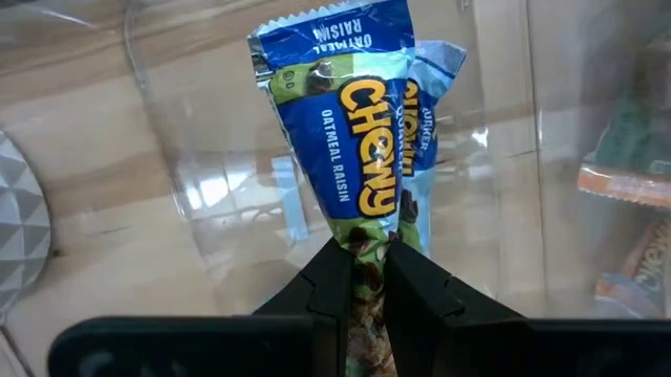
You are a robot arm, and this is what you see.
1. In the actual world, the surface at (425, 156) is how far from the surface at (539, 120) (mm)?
63 millimetres
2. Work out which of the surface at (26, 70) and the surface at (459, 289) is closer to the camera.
The surface at (459, 289)
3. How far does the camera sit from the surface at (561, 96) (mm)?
150 millimetres
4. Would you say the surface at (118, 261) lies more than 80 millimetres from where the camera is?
Yes
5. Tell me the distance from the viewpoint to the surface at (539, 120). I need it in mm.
154 millimetres
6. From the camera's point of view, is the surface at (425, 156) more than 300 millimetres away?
No
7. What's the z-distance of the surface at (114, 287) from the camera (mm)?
183 millimetres
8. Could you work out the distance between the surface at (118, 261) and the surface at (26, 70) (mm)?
99 millimetres
